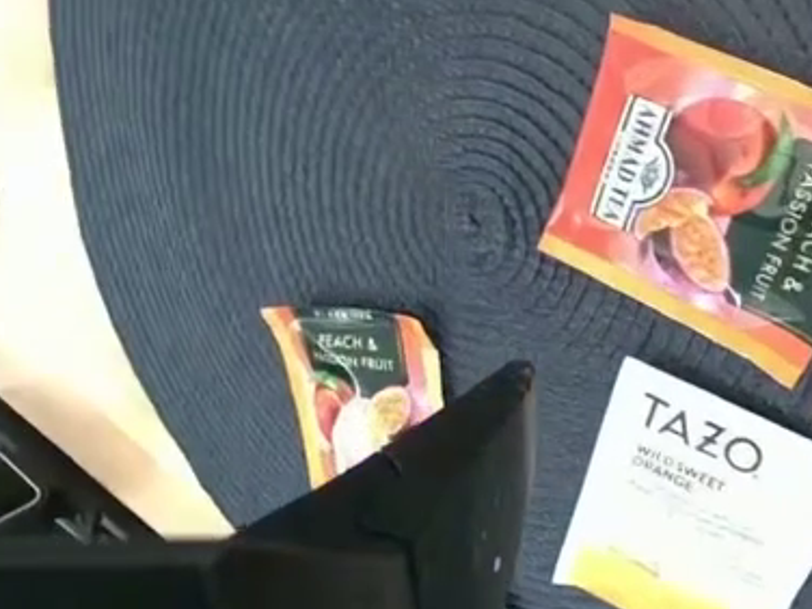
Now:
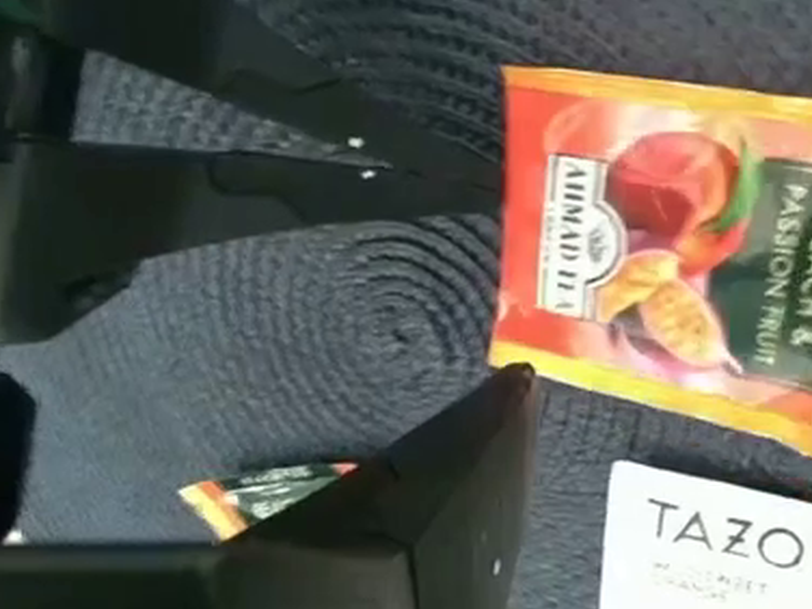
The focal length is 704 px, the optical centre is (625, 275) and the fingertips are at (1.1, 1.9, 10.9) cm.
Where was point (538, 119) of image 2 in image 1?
[628, 63]
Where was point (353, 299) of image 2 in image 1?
[443, 180]
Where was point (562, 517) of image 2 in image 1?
[573, 397]
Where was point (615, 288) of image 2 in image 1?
[655, 212]
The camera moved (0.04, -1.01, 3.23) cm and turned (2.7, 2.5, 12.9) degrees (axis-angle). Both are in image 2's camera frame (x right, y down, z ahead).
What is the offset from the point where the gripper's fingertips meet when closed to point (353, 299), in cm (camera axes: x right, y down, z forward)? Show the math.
Match in image 1: (443, 180)
Lens distortion: small
Corrected for the turn = (443, 180) rotated by (-2.7, -2.5, -12.9) degrees = (398, 259)
Disparity in x = 398 - 353 = 45 px
Pixels from centre = 398 - 625 = -227 px
Depth = (focal length * move right - pixels from centre * move ahead) / disparity = (704 * 0.04 - (-227) * 3.23) / 45 = (28.16 - (-733.21)) / 45 = 761.37 / 45 = 16.9 cm
Right of the camera = (x - centre x) * depth / focal length = (353 - 625) * 16.9 / 704 = -6.5 cm
Down from the camera = (y - centre y) * depth / focal length = (299 - 275) * 16.9 / 704 = 0.6 cm
Offset = (right, down, depth) - fingertips = (-6.5, 0.6, 16.9) - (1.1, 1.9, 10.9) = (-7.6, -1.3, 6.0) cm
Between the fingers? no
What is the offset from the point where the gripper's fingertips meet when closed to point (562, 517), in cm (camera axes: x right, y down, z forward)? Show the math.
Match in image 1: (573, 397)
Lens distortion: small
Corrected for the turn = (573, 397) rotated by (-2.7, -2.5, -12.9) degrees = (574, 444)
Disparity in y = 444 - 517 = -73 px
Pixels from centre = 444 - 275 = 169 px
Depth = (focal length * move down - pixels from centre * move ahead) / disparity = (704 * (-1.01) - 169 * 3.23) / (-73) = (-711.04 - 545.87) / (-73) = -1256.91 / (-73) = 17.2 cm
Right of the camera = (x - centre x) * depth / focal length = (562 - 625) * 17.2 / 704 = -1.5 cm
Down from the camera = (y - centre y) * depth / focal length = (517 - 275) * 17.2 / 704 = 5.9 cm
Offset = (right, down, depth) - fingertips = (-1.5, 5.9, 17.2) - (1.1, 1.9, 10.9) = (-2.6, 4.0, 6.3) cm
Between the fingers? no
